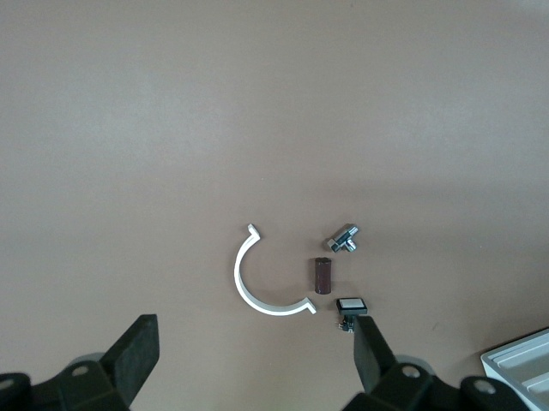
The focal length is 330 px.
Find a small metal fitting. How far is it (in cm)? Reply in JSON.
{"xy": [347, 239], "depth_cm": 59.0}
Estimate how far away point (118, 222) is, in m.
0.583
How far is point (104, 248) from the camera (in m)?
0.590
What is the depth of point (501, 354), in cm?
63.5
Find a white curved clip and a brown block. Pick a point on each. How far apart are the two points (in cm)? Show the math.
White curved clip: at (246, 293), depth ~ 60.3 cm
Brown block: at (323, 274), depth ~ 59.2 cm
Difference in the image plane ~ 14.3 cm
Depth difference = 60.3 - 59.2 = 1.1 cm
Straight-line distance = sqrt(difference in the image plane**2 + depth difference**2) = sqrt(14.3**2 + 1.1**2) = 14.3 cm
